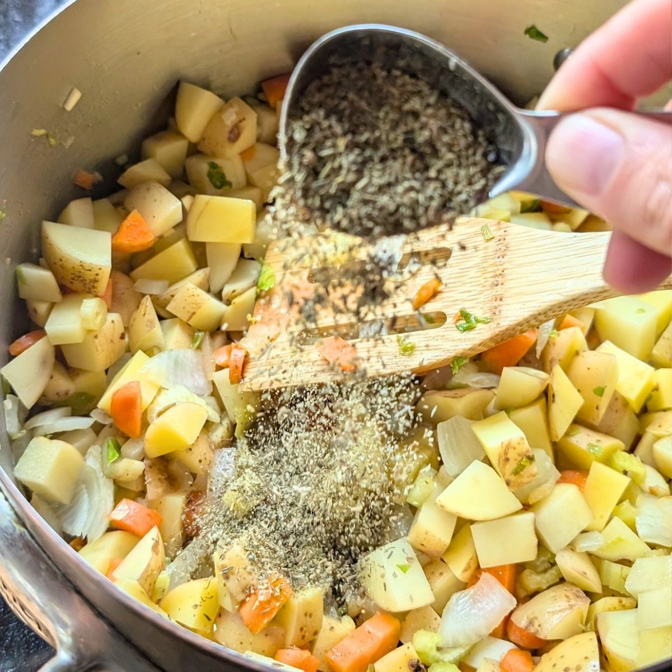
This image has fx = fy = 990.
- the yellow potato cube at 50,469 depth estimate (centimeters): 27
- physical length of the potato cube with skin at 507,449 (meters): 0.02
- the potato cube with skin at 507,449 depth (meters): 0.27
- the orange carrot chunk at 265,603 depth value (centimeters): 26
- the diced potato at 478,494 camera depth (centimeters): 27
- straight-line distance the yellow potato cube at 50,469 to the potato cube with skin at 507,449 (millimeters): 123
